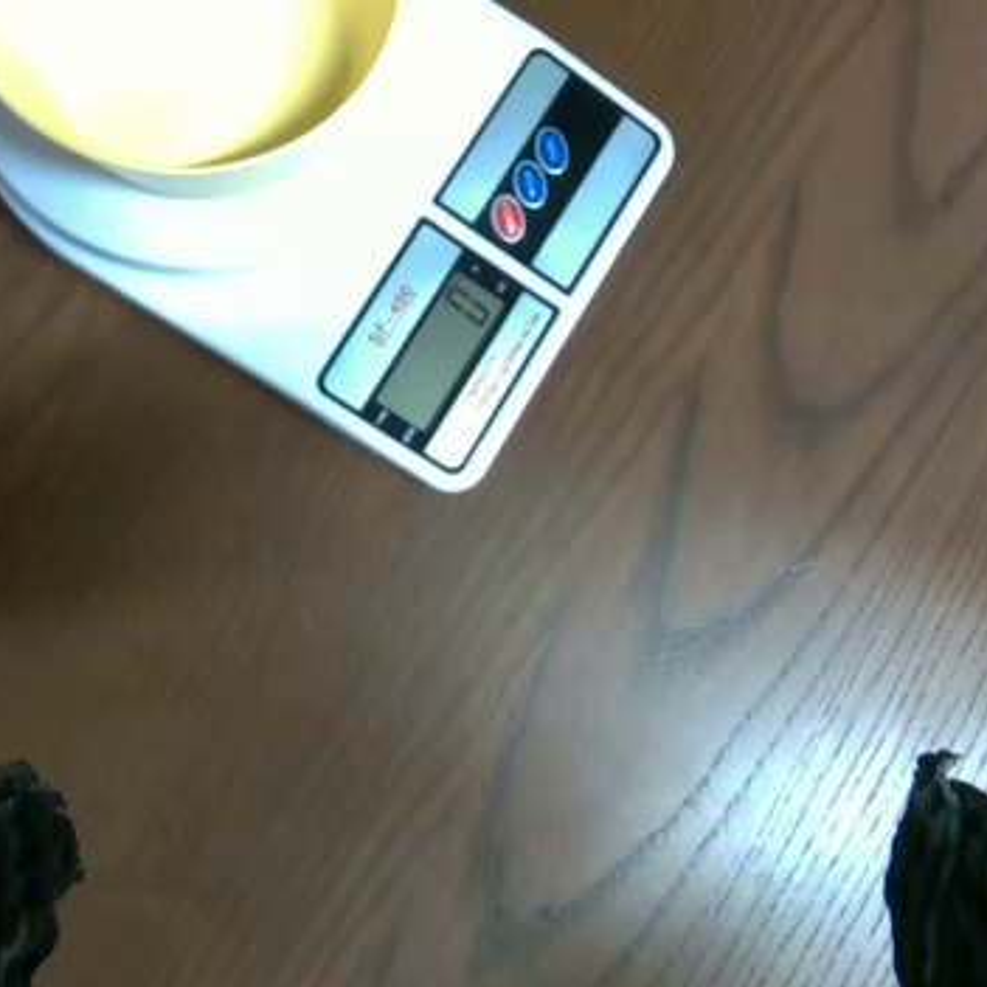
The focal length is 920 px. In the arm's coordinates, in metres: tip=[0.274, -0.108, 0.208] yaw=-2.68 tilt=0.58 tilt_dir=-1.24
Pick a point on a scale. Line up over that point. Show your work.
Scale: pixel (383, 268)
Going straight down, the gripper lands at: (425, 682)
Offset right in the image ≈ -0.017 m
Offset up in the image ≈ 0.134 m
Image right, in the arm's axes = (cos(yaw), sin(yaw)) = (cos(-2.68), sin(-2.68)) = (-0.895, -0.445)
Image up, in the arm's axes = (-sin(yaw), cos(yaw)) = (0.445, -0.895)
Move = offset right · image right + offset up · image up = -0.017 · (-0.895, -0.445) + 0.134 · (0.445, -0.895) = (0.075, -0.112) m
New position = tip + move = (0.274, -0.108) + (0.075, -0.112) = (0.349, -0.220) m
Length of the move = √(0.075² + (-0.112)²) = 0.135 m
Lined up already (within 0.02 m)? 0.135 ≥ 0.02, so no
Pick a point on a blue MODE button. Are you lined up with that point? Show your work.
Blue MODE button: pixel (552, 144)
Going straight down, the gripper lands at: (425, 682)
Offset right in the image ≈ 0.039 m
Offset up in the image ≈ 0.182 m
Image right, in the arm's axes = (cos(yaw), sin(yaw)) = (cos(-2.68), sin(-2.68)) = (-0.895, -0.445)
Image up, in the arm's axes = (-sin(yaw), cos(yaw)) = (0.445, -0.895)
Move = offset right · image right + offset up · image up = 0.039 · (-0.895, -0.445) + 0.182 · (0.445, -0.895) = (0.046, -0.180) m
New position = tip + move = (0.274, -0.108) + (0.046, -0.180) = (0.320, -0.288) m
Length of the move = √(0.046² + (-0.180)²) = 0.186 m
Lined up (within 0.02 m)? 0.186 ≥ 0.02, so no
